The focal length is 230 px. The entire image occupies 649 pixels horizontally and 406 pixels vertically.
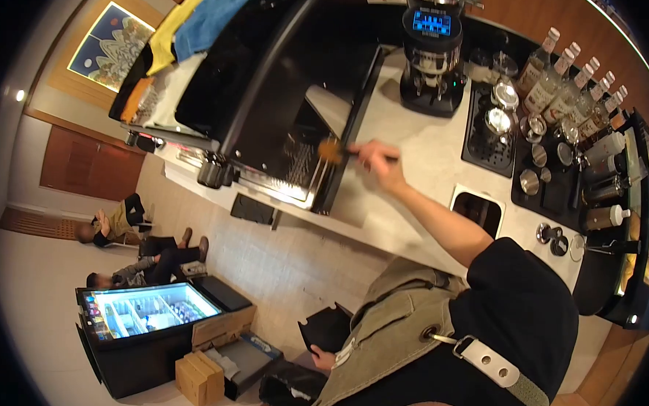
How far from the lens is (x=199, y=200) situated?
2.195m

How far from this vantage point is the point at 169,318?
1167 millimetres

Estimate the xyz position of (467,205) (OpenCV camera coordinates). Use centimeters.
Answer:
(46.7, 0.6, 63.3)

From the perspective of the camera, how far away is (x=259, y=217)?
2.702 ft

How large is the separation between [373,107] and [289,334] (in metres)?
1.706

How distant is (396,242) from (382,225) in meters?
0.059

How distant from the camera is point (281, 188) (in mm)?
572

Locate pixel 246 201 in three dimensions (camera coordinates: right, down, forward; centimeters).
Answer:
(-31.4, -0.6, 86.5)

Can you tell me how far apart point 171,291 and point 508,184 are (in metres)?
2.184

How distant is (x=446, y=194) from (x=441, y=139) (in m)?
0.161

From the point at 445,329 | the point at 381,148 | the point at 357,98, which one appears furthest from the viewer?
the point at 357,98

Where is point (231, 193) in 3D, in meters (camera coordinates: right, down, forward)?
(-0.395, -0.041, 0.899)

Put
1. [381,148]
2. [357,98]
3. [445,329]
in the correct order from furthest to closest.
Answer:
[357,98] → [381,148] → [445,329]

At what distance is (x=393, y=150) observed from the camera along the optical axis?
41.1cm

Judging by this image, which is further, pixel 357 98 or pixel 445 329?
pixel 357 98

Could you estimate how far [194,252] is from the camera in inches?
86.87

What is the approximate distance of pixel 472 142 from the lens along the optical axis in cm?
53.6

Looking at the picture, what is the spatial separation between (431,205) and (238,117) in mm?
377

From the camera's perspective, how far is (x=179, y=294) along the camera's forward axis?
154.8cm

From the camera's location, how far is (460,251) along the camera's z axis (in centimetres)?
37.2

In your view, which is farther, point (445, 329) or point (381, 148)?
point (381, 148)

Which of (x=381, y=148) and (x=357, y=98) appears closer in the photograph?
(x=381, y=148)

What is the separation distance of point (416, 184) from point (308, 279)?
4.079 feet
